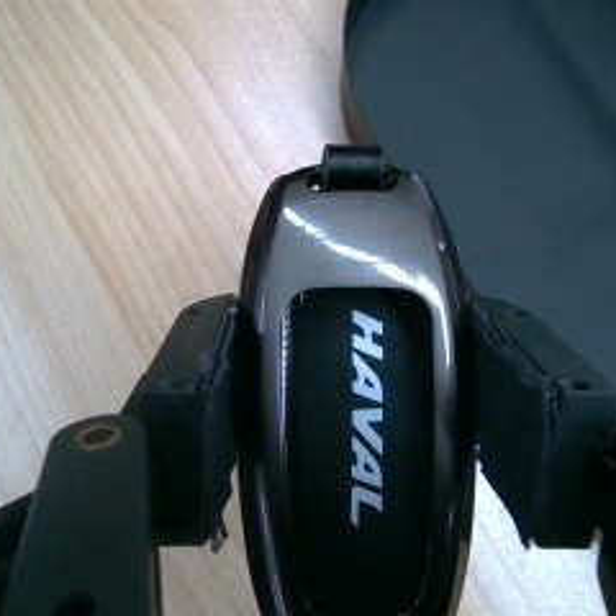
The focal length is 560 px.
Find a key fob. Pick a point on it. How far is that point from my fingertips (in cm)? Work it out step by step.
Where the fingertips would meet: pixel (348, 340), depth ≈ 11.2 cm
Key fob: pixel (355, 465), depth ≈ 8.3 cm
Forward = object depth - fingertip depth = 8.3 - 11.2 = -2.9 cm
Right of the fingertips ≈ -0.1 cm
Down from the fingertips ≈ 1.7 cm
Distance = √(forward² + right² + down²) = √((-2.9)² + (-0.1)² + 1.7²) = 3.4 cm
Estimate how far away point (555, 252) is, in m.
0.21
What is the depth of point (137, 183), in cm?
22.2
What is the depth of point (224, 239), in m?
0.22
